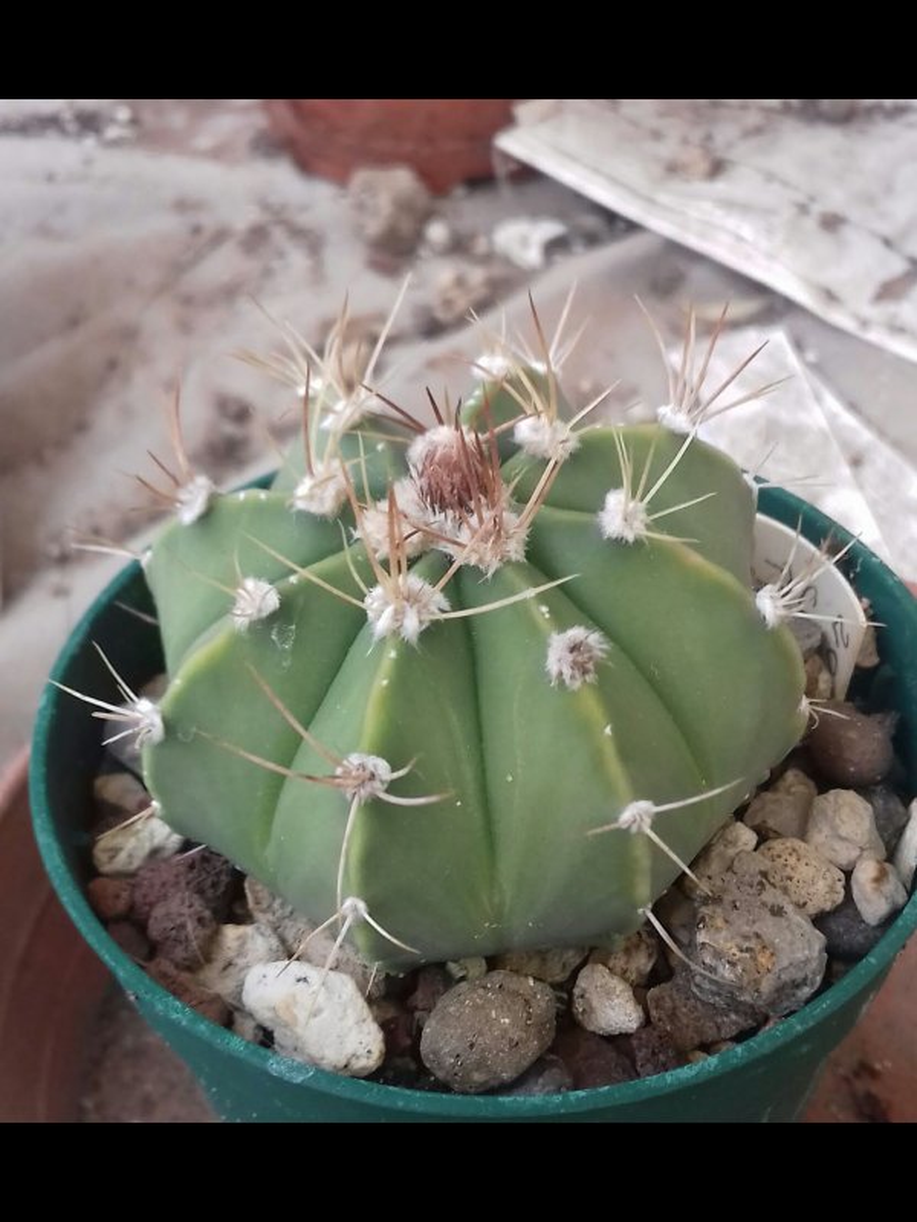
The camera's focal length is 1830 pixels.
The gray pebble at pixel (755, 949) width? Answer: approx. 0.016 metres
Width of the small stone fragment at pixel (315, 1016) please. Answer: approx. 0.012 metres
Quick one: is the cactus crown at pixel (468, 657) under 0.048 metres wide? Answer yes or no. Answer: no
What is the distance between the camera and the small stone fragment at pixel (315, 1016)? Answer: approx. 0.214 metres
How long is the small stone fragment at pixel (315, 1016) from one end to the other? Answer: approx. 0.019 metres
